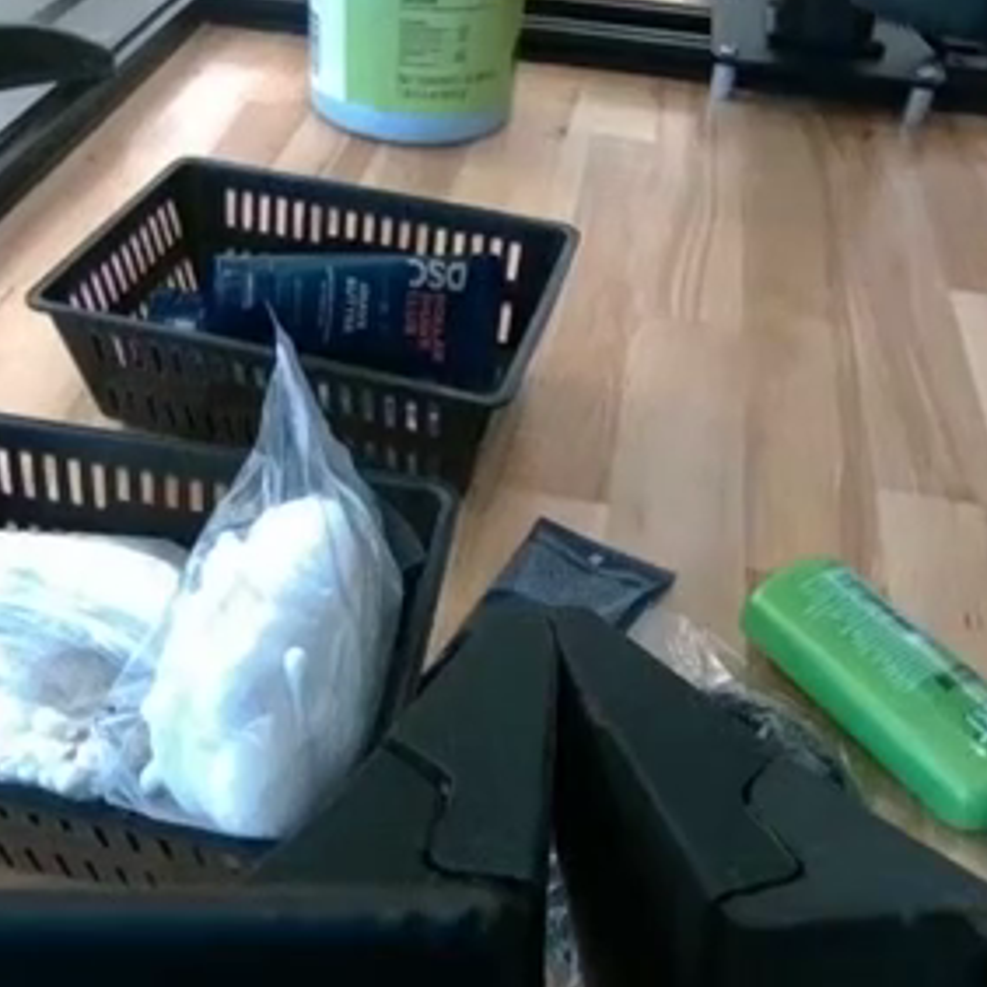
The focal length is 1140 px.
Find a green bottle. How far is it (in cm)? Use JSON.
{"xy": [932, 719], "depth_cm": 27.5}
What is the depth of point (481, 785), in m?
0.069
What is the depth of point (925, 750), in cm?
27.2
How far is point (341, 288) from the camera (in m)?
0.380
